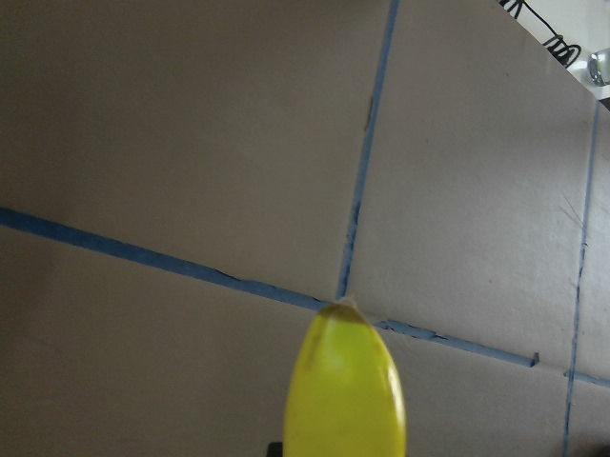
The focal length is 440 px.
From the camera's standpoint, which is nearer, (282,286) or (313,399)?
(313,399)

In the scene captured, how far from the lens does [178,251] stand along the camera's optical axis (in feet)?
1.012

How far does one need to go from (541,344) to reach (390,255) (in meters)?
0.274

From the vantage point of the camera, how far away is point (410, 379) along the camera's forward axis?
0.421m

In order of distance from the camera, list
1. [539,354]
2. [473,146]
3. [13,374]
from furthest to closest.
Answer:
[539,354] → [473,146] → [13,374]

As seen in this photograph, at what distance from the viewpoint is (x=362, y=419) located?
16.2 cm

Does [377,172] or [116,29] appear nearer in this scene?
[116,29]

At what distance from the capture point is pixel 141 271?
29.4cm

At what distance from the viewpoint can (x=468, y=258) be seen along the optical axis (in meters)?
0.477

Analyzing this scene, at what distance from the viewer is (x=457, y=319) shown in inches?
18.25

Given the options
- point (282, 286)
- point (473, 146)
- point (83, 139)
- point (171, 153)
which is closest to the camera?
point (83, 139)

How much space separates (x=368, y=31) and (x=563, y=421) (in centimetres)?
52.9

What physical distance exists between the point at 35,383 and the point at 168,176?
0.150 metres

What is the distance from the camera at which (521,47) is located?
1.817ft

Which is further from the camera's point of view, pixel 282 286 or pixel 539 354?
pixel 539 354

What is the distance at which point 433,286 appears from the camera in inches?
17.53

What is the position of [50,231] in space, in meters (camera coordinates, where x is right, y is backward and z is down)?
(-0.153, -0.266, 0.000)

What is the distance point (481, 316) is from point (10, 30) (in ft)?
1.576

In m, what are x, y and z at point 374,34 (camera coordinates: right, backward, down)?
(0.064, -0.417, -0.185)

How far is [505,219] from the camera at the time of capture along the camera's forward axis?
0.517m

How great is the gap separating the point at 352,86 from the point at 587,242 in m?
0.443

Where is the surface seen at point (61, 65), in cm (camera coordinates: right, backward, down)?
(-15.1, -27.4, -10.3)

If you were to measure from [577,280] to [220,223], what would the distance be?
51.5 cm
